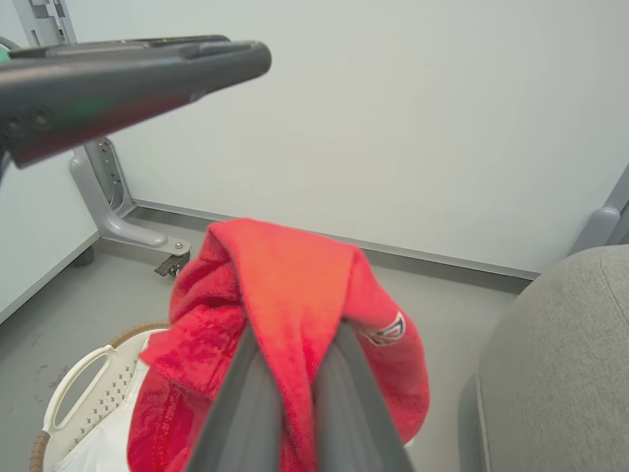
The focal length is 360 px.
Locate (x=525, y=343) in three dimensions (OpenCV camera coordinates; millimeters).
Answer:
(212, 108, 369)

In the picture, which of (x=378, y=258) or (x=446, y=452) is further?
(x=378, y=258)

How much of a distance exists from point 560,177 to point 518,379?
365 mm

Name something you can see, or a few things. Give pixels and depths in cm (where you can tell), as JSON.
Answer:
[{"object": "white slotted plastic basket", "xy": [117, 391], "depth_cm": 45.7}, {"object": "soft red cloth garment", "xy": [286, 279]}]

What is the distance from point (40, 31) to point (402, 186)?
0.68 metres

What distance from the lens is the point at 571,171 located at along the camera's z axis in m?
0.57

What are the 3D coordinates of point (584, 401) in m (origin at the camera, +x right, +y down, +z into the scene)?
(0.206, 0.126, 0.277)

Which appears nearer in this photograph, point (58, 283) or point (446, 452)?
point (446, 452)

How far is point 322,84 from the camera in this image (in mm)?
574

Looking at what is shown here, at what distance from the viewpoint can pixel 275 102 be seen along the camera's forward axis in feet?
2.00

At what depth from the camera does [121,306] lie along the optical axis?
68.1cm

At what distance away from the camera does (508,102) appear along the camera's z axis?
0.53 m

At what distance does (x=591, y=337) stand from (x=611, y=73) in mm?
386

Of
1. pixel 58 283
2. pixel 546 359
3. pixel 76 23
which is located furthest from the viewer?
pixel 58 283

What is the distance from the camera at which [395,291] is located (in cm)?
74.3

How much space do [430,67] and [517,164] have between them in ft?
0.68

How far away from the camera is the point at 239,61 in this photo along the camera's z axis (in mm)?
110

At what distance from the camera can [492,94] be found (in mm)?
529
